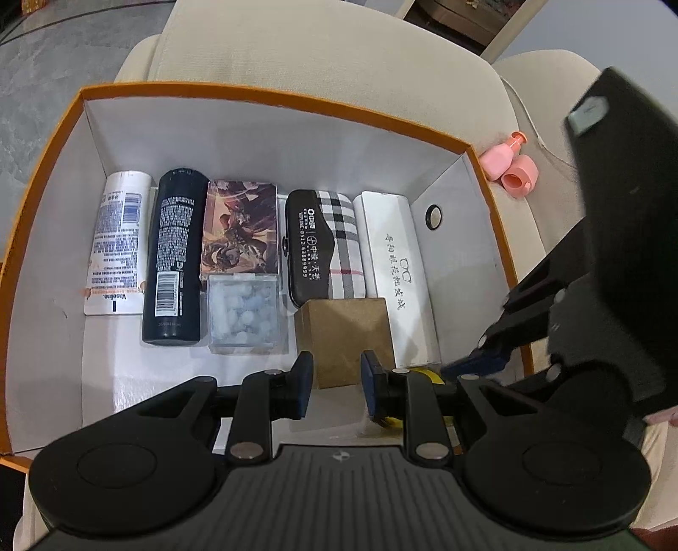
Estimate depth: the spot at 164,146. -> Approximately 0.204 metres.
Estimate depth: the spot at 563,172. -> Approximately 0.382 metres.
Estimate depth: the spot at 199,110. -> Approximately 0.179 metres.
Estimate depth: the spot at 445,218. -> Approximately 0.283 metres.
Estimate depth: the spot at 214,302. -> Approximately 0.208 metres.
